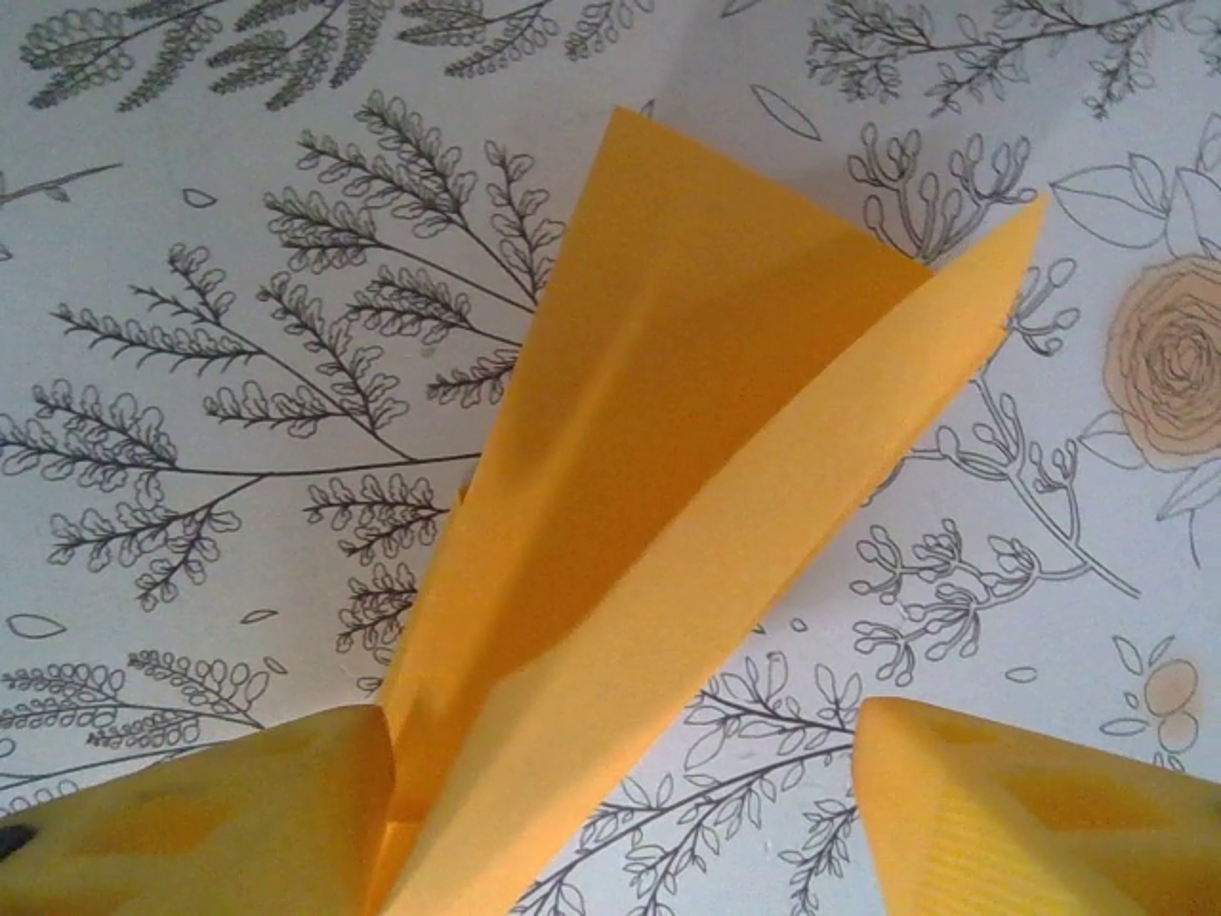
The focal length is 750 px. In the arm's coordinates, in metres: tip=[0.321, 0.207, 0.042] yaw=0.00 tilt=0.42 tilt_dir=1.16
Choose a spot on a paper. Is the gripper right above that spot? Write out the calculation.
Paper: pixel (655, 491)
Where the gripper would land: (616, 721)
Error right in the picture ≈ 0.009 m
Error up in the picture ≈ 0.029 m
Picture right, in the arm's axes = (cos(yaw), sin(yaw)) = (cos(0.00), sin(0.00)) = (1.000, 0.000)
Picture up, in the arm's axes = (-sin(yaw), cos(yaw)) = (0.000, 1.000)
Move = error right × picture right + error up × picture up = 0.009 × (1.000, 0.000) + 0.029 × (0.000, 1.000) = (0.009, 0.029) m
Target = tip + move = (0.321, 0.207) + (0.009, 0.029) = (0.330, 0.236) m
Length of the move = √(0.009² + 0.029²) = 0.030 m
Lined up (within 0.02 m)? 0.030 ≥ 0.02, so no
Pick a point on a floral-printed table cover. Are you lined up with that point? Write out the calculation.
Floral-printed table cover: pixel (281, 210)
Where the gripper would land: (616, 721)
Error right in the picture ≈ -0.045 m
Error up in the picture ≈ 0.071 m
Picture right, in the arm's axes = (cos(yaw), sin(yaw)) = (cos(0.00), sin(0.00)) = (1.000, 0.000)
Picture up, in the arm's axes = (-sin(yaw), cos(yaw)) = (0.000, 1.000)
Move = error right × picture right + error up × picture up = -0.045 × (1.000, 0.000) + 0.071 × (0.000, 1.000) = (-0.045, 0.071) m
Target = tip + move = (0.321, 0.207) + (-0.045, 0.071) = (0.276, 0.278) m
Length of the move = √((-0.045)² + 0.071²) = 0.084 m
Lined up (within 0.02 m)? 0.084 ≥ 0.02, so no
